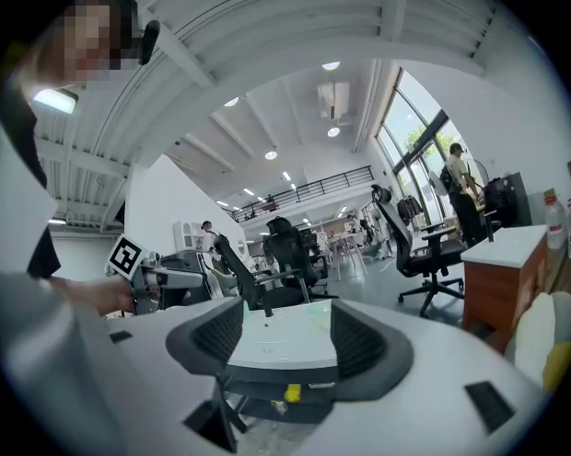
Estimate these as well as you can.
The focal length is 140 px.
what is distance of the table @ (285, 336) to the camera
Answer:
1.5 ft.
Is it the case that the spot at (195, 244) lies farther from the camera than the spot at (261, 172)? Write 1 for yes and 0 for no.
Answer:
0
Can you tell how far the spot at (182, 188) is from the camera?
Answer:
9.7 ft.
